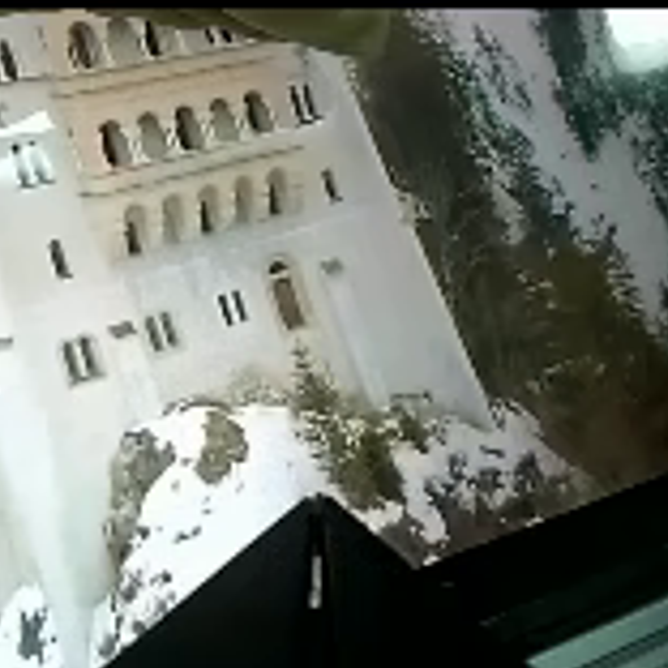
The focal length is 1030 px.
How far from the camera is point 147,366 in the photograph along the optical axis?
44.7 cm

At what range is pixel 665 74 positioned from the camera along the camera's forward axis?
0.599m

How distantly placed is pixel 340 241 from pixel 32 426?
0.170 metres

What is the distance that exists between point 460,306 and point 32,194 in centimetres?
21.2

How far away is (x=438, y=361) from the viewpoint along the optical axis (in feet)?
1.659

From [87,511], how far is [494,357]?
0.216 meters

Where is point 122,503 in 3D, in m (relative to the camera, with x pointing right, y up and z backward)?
(-0.090, -0.072, -0.432)

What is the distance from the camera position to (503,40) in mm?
557

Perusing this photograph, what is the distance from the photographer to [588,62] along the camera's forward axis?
0.578 m

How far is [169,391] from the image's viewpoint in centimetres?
44.9

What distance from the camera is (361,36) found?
1.718 feet

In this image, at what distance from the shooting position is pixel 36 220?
0.439 meters

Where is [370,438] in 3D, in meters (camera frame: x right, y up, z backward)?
(0.017, -0.049, -0.483)

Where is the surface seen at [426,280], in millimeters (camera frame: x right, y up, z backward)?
(45, 26, -512)

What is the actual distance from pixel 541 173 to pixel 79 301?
0.838ft

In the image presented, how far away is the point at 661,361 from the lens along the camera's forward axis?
56.2 centimetres

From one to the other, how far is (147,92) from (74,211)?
2.65 inches

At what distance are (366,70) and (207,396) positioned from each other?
185 mm
